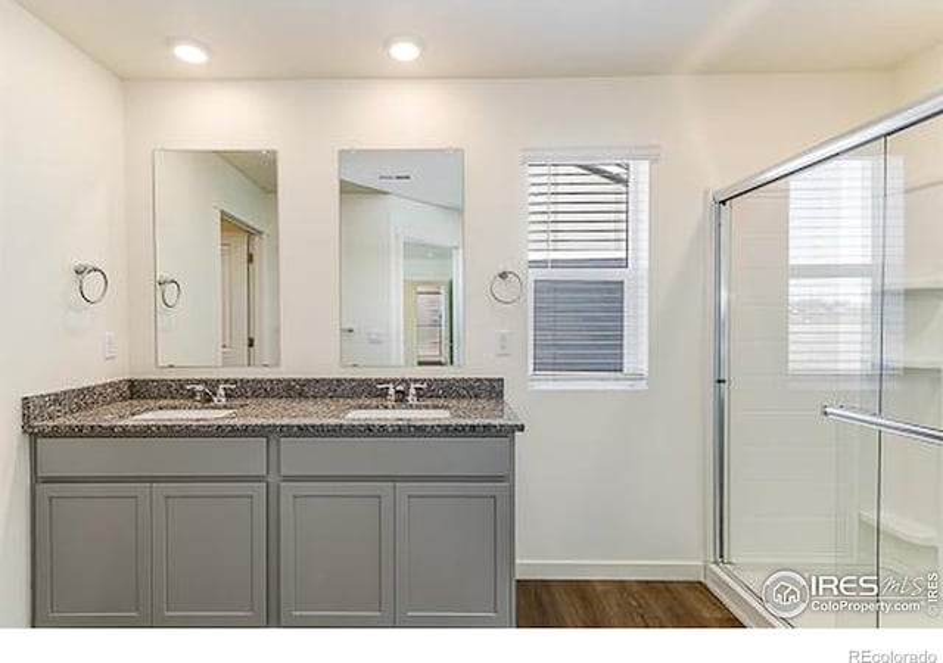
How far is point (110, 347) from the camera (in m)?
3.00
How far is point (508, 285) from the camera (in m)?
3.19
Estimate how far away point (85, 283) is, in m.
2.78
